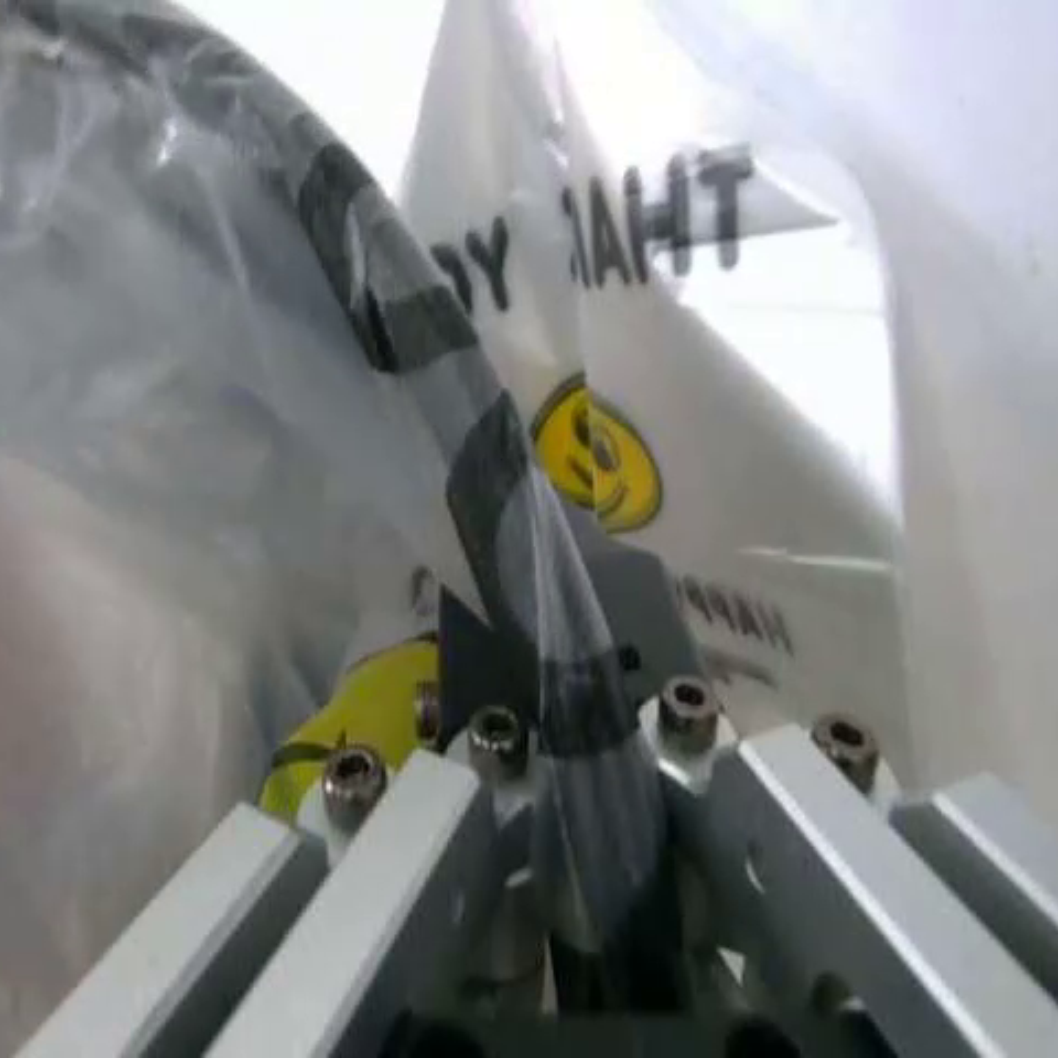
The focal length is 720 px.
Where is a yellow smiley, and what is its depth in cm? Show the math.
Position in the image: (594, 457)
Endpoints: (544, 406), (653, 515)
Size in pixels = √((653 - 544)² + (515 - 406)²) = 154 px
Real size ≈ 7.9 cm
Depth = focal length × real size / size in pixels = 720 × 7.9 / 154 = 36.9 cm
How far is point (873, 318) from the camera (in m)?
0.246
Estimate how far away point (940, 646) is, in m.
0.325
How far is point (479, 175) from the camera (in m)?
0.348
